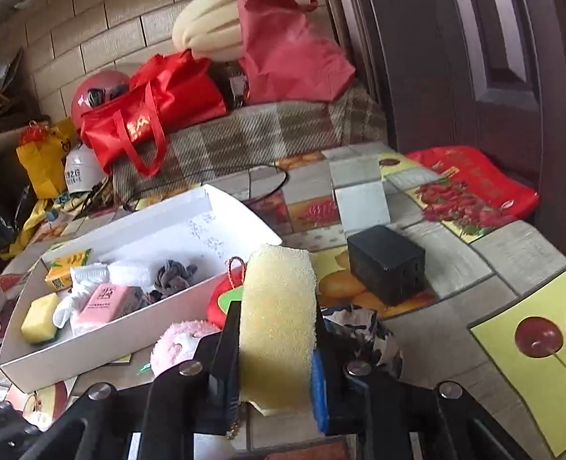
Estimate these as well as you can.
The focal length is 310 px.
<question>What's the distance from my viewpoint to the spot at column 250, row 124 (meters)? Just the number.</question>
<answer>0.713</answer>
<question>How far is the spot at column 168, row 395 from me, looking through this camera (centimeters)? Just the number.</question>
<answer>6.4</answer>
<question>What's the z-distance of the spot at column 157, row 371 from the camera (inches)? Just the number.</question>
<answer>6.4</answer>
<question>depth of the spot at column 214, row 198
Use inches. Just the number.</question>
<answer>17.7</answer>
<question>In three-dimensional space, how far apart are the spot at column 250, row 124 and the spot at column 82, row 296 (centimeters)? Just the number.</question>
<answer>57.2</answer>
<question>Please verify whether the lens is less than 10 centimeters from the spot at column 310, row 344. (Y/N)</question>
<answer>Y</answer>
